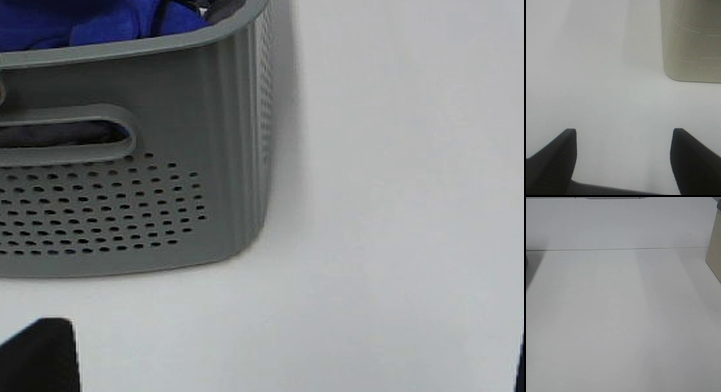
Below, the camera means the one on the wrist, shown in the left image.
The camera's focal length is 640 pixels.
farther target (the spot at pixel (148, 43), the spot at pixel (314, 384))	The spot at pixel (314, 384)
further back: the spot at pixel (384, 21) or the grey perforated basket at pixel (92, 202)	The spot at pixel (384, 21)
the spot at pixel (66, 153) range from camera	328 mm
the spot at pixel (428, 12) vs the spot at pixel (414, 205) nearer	The spot at pixel (414, 205)
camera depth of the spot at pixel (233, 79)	314 mm
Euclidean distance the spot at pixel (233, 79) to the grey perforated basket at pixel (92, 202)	110 mm
